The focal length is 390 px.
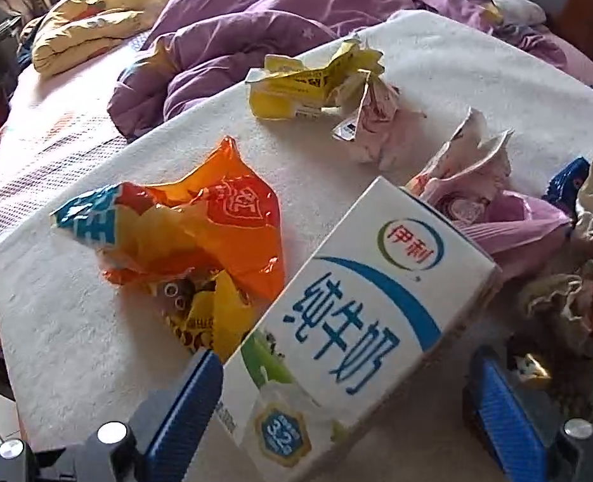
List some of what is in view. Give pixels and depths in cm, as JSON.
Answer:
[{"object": "milk carton", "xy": [351, 333], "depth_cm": 11.9}]

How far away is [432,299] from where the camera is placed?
0.366 feet

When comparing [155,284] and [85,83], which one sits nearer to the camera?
[155,284]

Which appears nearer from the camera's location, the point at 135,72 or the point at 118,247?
the point at 118,247

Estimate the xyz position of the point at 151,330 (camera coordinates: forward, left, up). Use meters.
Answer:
(0.198, 0.080, -0.048)

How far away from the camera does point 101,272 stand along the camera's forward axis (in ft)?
0.744

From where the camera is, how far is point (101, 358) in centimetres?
19.2

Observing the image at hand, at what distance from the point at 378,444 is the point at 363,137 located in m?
0.180

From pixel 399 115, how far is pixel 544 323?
0.554 ft

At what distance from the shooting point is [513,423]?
7.3 centimetres

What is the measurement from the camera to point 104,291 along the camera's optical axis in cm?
21.8

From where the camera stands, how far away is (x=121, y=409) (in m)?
0.173

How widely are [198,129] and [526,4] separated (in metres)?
1.397

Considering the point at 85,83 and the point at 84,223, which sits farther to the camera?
the point at 85,83

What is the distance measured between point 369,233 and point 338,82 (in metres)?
0.185

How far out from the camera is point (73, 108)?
1.094 metres

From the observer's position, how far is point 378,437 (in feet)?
0.500

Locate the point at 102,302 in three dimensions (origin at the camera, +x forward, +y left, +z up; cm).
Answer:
(21.3, 11.8, -3.6)
